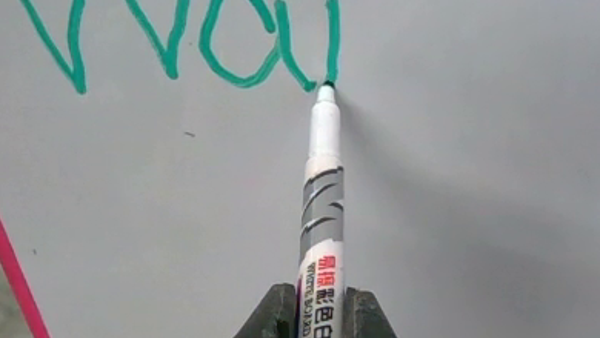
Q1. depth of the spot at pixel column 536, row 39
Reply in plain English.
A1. It's roughly 18.7 centimeters from the lens.

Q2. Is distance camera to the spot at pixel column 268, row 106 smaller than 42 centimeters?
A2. yes

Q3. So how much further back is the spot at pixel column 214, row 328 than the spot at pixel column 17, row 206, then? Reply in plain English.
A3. 3.8 centimeters.

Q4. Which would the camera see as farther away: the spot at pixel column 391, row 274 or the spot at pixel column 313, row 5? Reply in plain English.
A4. the spot at pixel column 391, row 274

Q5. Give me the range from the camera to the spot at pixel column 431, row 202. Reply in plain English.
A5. Somewhere near 22.5 centimeters.

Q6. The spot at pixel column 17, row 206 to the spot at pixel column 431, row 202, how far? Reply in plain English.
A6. About 13.7 centimeters.

